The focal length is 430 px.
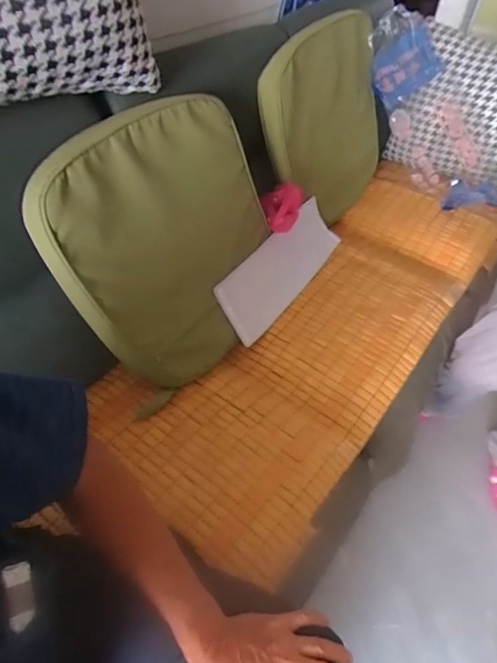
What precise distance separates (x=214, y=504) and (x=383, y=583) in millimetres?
522

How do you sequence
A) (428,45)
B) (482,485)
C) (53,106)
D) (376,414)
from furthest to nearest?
(428,45) > (482,485) > (376,414) > (53,106)

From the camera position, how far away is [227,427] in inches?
29.75

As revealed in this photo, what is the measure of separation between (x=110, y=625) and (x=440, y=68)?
147.9cm

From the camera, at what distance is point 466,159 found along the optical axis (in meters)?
1.260

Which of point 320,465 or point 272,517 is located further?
point 320,465

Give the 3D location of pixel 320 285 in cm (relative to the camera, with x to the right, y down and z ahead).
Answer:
(17.1, -11.0, 102.0)

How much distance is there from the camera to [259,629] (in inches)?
17.99

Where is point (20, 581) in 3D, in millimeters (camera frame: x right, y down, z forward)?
(-180, 197, 338)

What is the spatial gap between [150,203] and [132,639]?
0.641 metres

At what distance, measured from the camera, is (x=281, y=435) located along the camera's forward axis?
2.487 ft

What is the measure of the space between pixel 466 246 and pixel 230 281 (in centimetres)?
68.4

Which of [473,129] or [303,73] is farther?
[473,129]

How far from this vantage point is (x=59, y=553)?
46.0 centimetres

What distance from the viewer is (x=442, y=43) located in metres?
1.183

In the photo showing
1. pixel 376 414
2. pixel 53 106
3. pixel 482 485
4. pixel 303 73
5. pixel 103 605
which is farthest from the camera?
pixel 482 485

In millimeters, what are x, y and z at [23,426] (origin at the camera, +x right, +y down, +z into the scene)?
(-173, 73, 329)

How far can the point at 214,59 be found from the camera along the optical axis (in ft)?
2.738

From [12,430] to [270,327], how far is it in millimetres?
655

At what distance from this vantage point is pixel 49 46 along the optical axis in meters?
0.533

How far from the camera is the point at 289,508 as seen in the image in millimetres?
664

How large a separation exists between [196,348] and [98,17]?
0.516 meters
